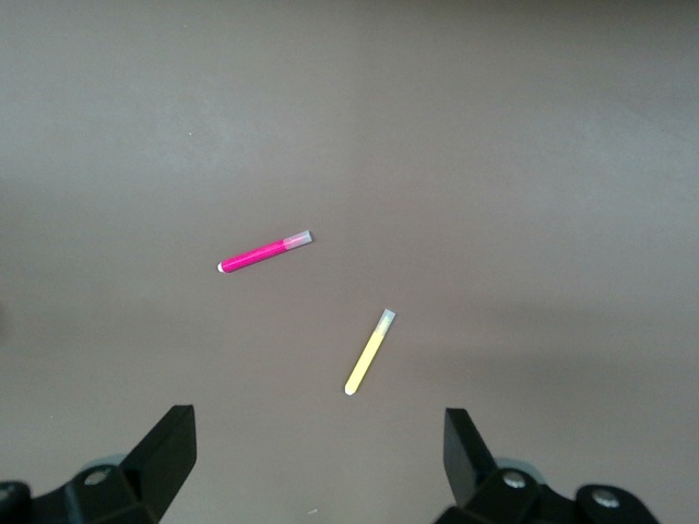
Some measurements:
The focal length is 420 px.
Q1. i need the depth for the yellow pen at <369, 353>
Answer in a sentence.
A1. The photo places the yellow pen at <369, 353> at a depth of 58.3 cm.

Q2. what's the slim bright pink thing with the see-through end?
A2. a pink pen or marker

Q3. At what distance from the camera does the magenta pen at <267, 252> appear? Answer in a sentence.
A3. The camera sees the magenta pen at <267, 252> at a depth of 56.8 cm.

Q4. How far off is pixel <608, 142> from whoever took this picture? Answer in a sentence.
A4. The estimated depth of pixel <608, 142> from the camera is 52.7 cm.

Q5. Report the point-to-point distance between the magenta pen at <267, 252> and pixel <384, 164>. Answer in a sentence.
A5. Measured in 3D, the distance from the magenta pen at <267, 252> to pixel <384, 164> is 19.5 cm.

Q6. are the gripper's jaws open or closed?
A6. open

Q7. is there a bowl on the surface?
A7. no, there's no bowl in view.

